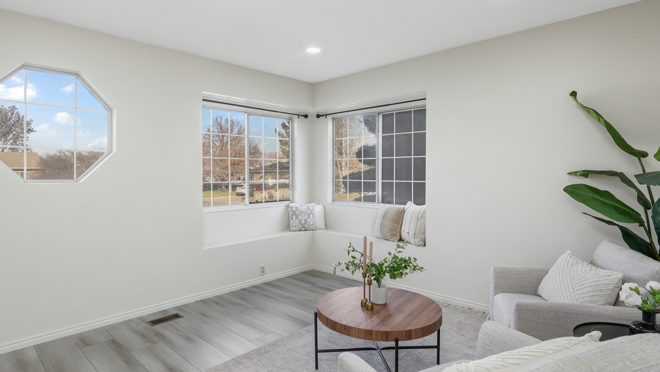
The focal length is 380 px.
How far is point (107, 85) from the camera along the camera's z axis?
326 cm

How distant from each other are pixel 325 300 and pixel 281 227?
257 centimetres

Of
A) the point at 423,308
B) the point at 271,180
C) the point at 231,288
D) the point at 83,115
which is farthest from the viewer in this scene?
the point at 271,180

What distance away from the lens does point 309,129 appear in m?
5.56

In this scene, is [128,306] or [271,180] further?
[271,180]

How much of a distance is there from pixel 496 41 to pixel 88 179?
152 inches

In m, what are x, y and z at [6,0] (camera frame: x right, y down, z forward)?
(-2.30, -1.32, 2.54)

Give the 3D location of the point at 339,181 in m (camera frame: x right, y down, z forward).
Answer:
(0.12, -0.07, 5.46)

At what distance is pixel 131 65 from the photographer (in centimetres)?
341

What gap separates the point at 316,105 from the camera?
17.4 feet

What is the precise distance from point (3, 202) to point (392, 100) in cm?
389

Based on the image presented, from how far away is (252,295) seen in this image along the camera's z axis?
4.13 m

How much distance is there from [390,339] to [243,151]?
10.8 ft

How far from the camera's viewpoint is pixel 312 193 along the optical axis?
18.3 feet

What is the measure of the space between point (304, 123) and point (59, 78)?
3.08m

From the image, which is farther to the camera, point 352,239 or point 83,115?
point 352,239

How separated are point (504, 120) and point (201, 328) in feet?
10.7

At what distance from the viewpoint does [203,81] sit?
13.1 ft

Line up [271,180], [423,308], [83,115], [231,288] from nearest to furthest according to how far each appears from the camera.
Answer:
[423,308] < [83,115] < [231,288] < [271,180]

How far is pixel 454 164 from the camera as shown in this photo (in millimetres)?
3897

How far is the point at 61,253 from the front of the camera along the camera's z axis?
3.01 metres

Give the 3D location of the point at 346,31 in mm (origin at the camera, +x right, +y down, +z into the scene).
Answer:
(137, -1356, 3321)
